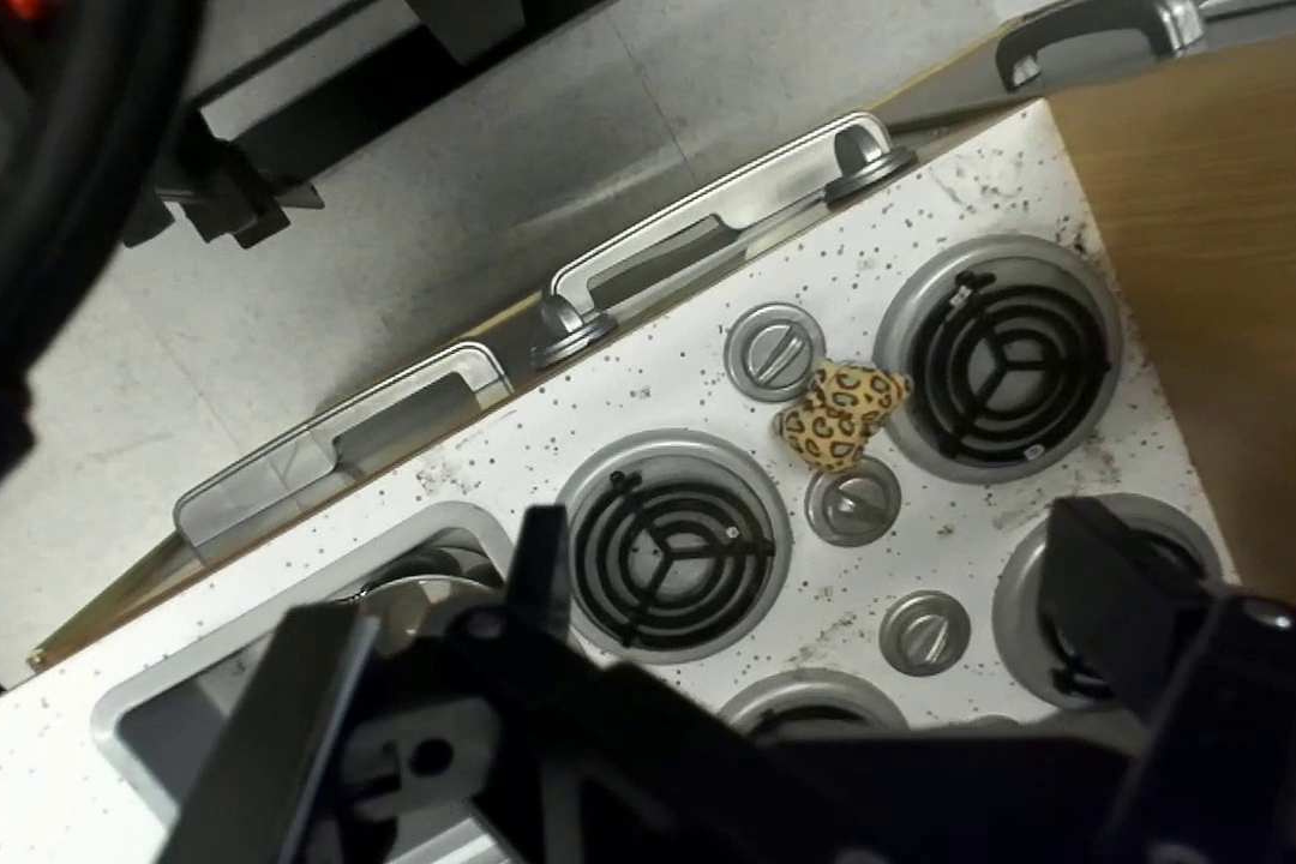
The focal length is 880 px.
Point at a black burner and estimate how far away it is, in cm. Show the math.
Pixel: (675, 538)
Edges: (659, 651), (683, 480)
Size in the image = √((683 − 659)² + (651 − 480)²) = 173 px
Actual size ≈ 9.9 cm
Depth = focal length × actual size ÷ size in the image = 880 × 9.9 ÷ 173 = 50.4 cm
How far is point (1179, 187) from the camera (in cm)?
36.1
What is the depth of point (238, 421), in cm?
101.9
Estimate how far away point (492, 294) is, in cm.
100.6
